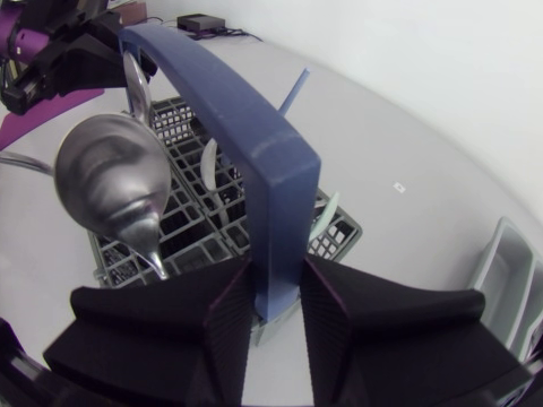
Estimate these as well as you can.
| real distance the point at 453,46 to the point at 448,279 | 0.47 m |
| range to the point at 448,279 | 0.26 m |
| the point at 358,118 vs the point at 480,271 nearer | the point at 480,271 |
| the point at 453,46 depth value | 0.37 m |
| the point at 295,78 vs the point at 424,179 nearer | the point at 424,179 |
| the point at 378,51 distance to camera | 0.51 m |
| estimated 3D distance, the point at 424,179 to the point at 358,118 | 0.19 m |
